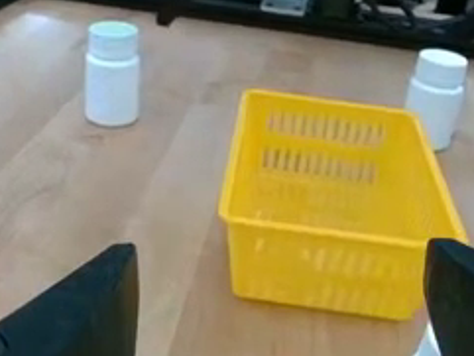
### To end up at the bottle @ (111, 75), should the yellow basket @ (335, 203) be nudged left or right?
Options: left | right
left

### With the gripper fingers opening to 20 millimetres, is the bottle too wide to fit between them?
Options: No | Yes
Yes

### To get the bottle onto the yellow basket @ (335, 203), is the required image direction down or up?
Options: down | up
down

